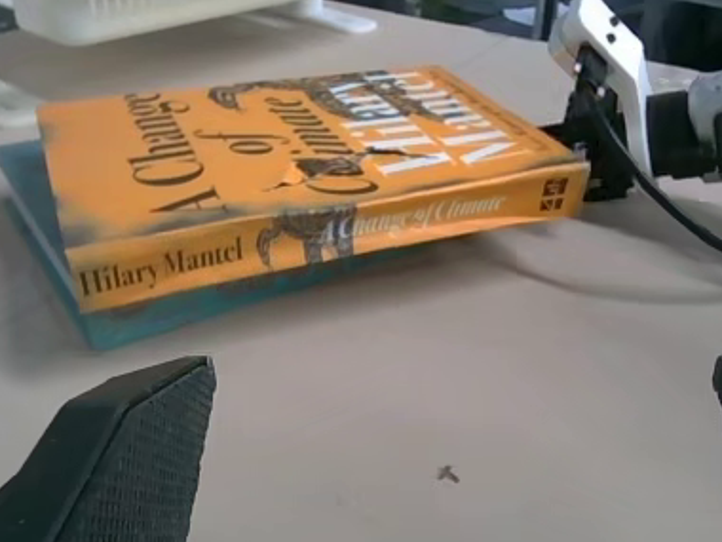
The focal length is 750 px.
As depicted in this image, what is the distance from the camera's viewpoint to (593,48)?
1.285 ft

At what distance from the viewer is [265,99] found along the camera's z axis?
40.6 cm

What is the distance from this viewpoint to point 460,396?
29.7cm

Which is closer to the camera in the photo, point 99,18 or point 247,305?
point 247,305

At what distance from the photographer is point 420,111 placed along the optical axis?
398 mm

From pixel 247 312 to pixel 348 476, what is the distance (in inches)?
4.44

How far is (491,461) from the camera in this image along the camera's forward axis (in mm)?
264

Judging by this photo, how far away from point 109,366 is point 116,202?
66 millimetres

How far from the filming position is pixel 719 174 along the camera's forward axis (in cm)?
40.5

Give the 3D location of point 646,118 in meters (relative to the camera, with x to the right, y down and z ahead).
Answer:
(0.155, -0.082, 0.404)

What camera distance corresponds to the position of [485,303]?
1.176 feet

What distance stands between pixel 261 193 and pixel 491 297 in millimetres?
123

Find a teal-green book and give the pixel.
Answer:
(42, 248)

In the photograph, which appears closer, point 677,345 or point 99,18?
point 677,345

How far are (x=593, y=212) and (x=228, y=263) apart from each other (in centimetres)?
23.1

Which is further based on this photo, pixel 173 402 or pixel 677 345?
pixel 677 345

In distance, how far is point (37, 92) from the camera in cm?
58.9

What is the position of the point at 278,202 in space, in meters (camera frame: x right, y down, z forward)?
(-0.033, -0.027, 0.307)
